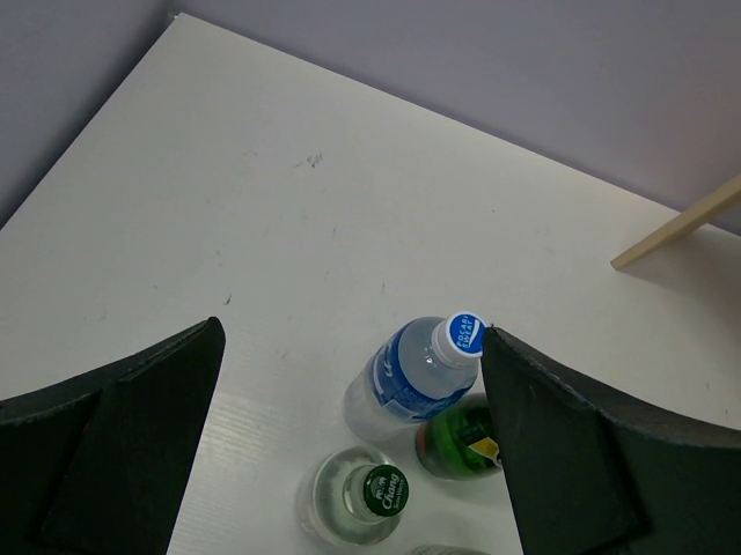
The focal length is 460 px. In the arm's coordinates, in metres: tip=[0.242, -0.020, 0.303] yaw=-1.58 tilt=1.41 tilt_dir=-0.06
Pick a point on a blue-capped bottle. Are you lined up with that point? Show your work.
Blue-capped bottle: at (423, 369)
Going straight down, the gripper lands at: (265, 459)
Error right in the picture ~ 0.079 m
Error up in the picture ~ 0.037 m
Picture right, in the arm's axes = (cos(yaw), sin(yaw)) = (cos(-1.58), sin(-1.58)) = (-0.009, -1.000)
Picture up, in the arm's axes = (-sin(yaw), cos(yaw)) = (1.000, -0.009)
Move = error right * picture right + error up * picture up = 0.079 * (-0.009, -1.000) + 0.037 * (1.000, -0.009) = (0.036, -0.079) m
Target = tip + move = (0.242, -0.020) + (0.036, -0.079) = (0.278, -0.099) m
Length of the move = sqrt(0.036**2 + (-0.079)**2) = 0.087 m
Lined up (within 0.02 m)? 0.087 >= 0.02, so no
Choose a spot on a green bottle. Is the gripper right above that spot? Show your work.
Green bottle: at (456, 445)
Going straight down, the gripper lands at: (265, 459)
Error right in the picture ~ 0.140 m
Error up in the picture ~ 0.006 m
Picture right, in the arm's axes = (cos(yaw), sin(yaw)) = (cos(-1.58), sin(-1.58)) = (-0.009, -1.000)
Picture up, in the arm's axes = (-sin(yaw), cos(yaw)) = (1.000, -0.009)
Move = error right * picture right + error up * picture up = 0.140 * (-0.009, -1.000) + 0.006 * (1.000, -0.009) = (0.005, -0.140) m
Target = tip + move = (0.242, -0.020) + (0.005, -0.140) = (0.247, -0.160) m
Length of the move = sqrt(0.005**2 + (-0.140)**2) = 0.140 m
Lined up (within 0.02 m)? 0.140 >= 0.02, so no
